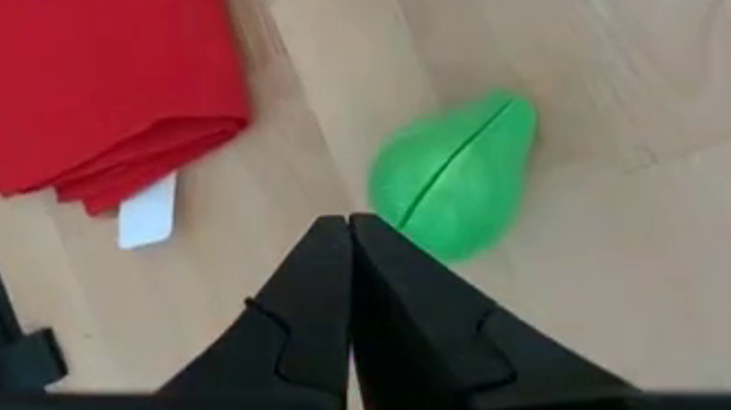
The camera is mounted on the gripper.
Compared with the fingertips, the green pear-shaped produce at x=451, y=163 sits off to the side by 0.044 meters right.
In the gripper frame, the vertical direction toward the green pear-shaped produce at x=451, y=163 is down.
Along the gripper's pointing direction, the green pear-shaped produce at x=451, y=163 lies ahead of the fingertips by 0.107 meters.
